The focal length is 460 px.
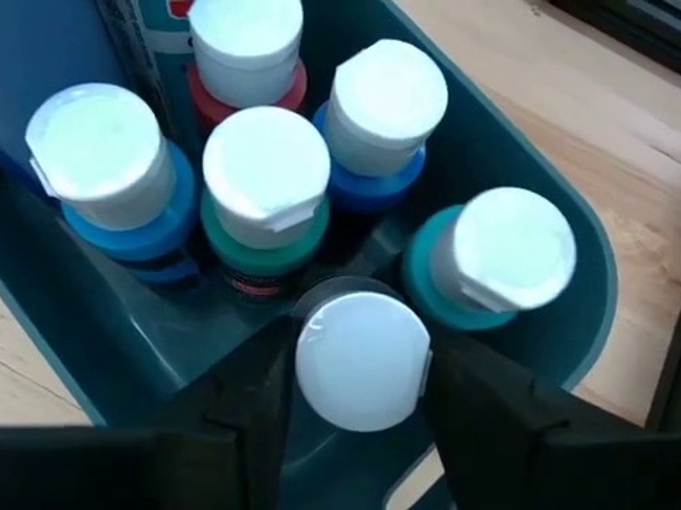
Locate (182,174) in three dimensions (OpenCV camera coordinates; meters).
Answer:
(-0.041, -0.021, 0.117)

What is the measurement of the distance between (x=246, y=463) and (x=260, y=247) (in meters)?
0.058

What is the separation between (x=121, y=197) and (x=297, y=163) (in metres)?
0.037

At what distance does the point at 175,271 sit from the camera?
14.3cm

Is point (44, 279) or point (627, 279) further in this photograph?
point (627, 279)

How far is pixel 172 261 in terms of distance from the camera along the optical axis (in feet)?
0.436

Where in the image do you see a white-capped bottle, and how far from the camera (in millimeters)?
[359, 359], 89 millimeters

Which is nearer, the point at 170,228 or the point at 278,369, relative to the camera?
the point at 278,369

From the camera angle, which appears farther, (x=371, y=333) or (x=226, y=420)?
(x=371, y=333)

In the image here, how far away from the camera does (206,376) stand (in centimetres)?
7.3

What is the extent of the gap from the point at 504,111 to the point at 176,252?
183 millimetres

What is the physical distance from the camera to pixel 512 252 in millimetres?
97

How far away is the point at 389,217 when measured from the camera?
20.1cm

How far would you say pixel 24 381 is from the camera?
166 mm

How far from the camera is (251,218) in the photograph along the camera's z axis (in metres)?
0.092

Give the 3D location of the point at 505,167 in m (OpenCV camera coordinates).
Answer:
(0.048, -0.025, 0.137)

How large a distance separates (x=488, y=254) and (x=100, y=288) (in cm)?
15.0

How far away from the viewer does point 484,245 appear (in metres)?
0.097
